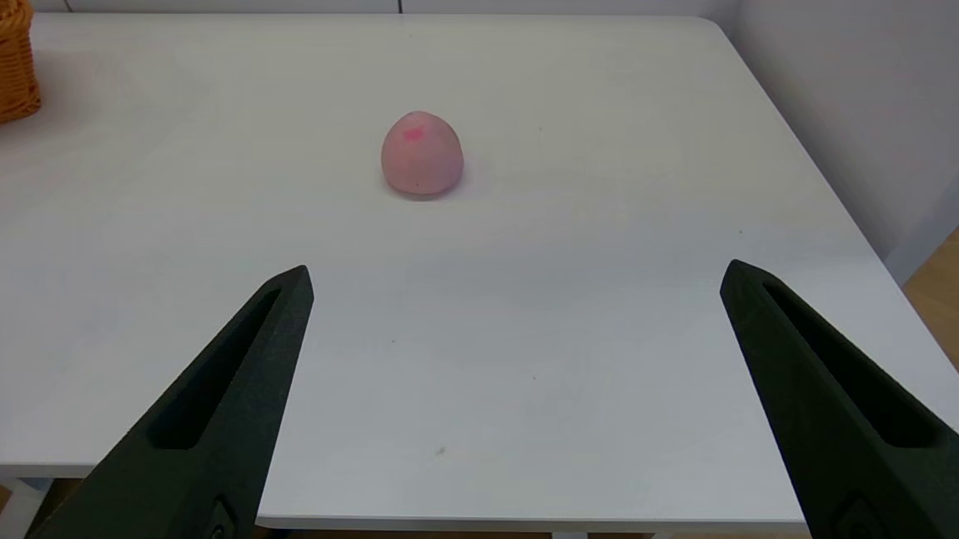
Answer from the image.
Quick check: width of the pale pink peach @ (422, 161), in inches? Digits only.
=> 2.3
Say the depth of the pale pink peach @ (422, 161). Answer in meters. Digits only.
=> 0.384
